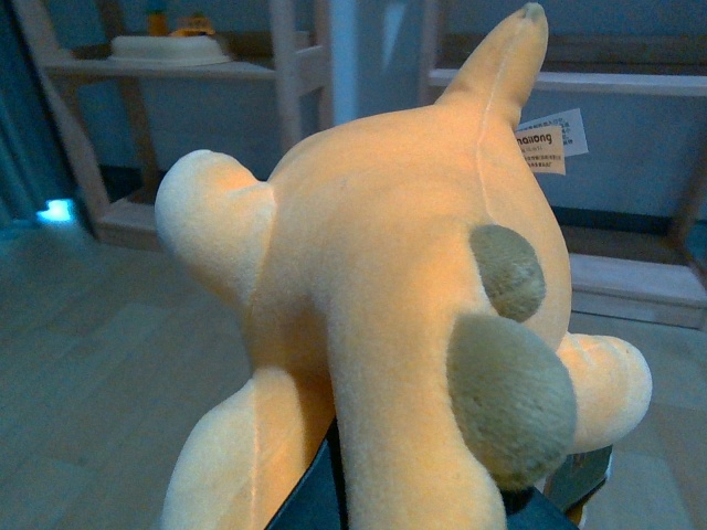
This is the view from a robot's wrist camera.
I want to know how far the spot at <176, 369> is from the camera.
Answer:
Approx. 87.0 cm.
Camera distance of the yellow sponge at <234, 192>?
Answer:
Not in the image.
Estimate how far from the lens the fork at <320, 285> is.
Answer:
Not in the image.
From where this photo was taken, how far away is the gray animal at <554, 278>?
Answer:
Can't see any gray animal.
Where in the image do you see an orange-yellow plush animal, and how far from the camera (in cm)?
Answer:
<376, 298>, 7.0 cm
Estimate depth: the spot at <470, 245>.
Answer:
Approx. 6.9 cm.
